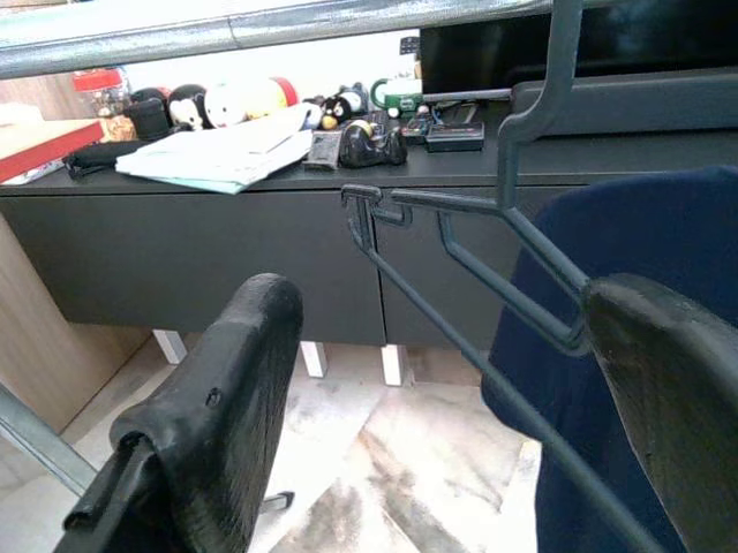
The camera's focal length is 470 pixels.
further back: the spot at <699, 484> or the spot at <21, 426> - the spot at <21, 426>
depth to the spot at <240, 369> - 6.5 centimetres
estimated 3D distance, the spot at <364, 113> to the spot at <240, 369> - 104.8 centimetres
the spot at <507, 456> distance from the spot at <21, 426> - 83.4 centimetres
